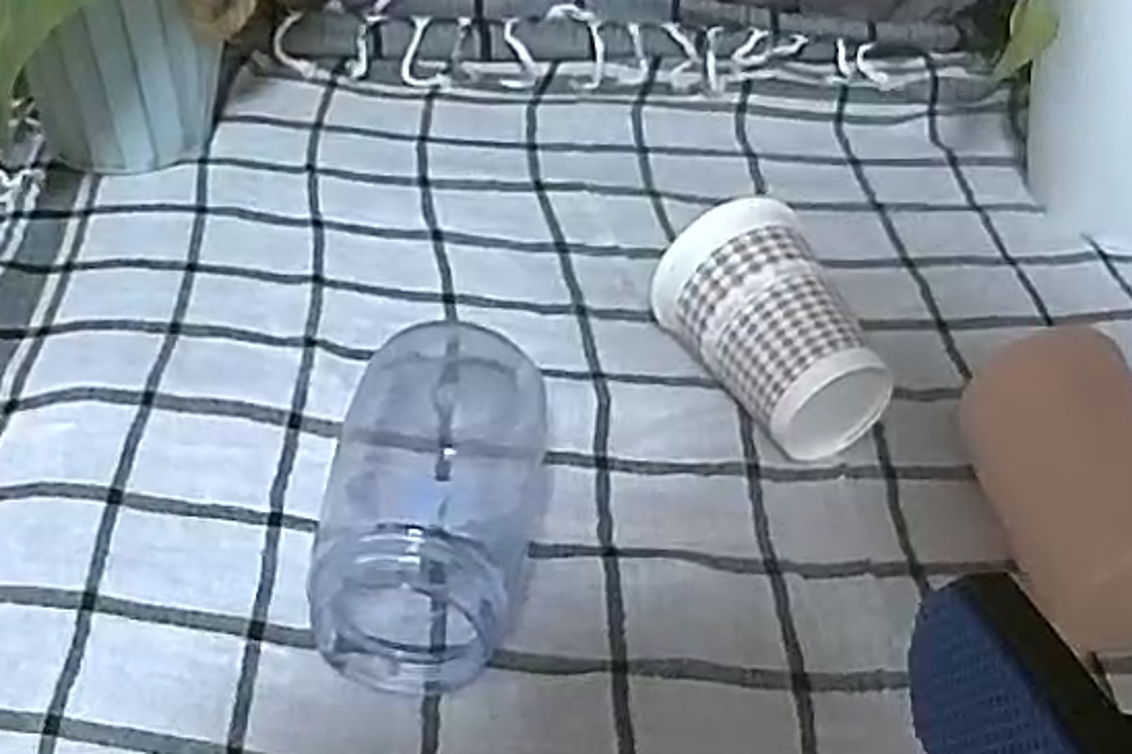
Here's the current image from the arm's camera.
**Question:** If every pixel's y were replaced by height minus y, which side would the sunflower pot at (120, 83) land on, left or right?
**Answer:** left

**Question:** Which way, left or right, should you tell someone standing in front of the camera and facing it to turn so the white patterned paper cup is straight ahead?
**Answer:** left

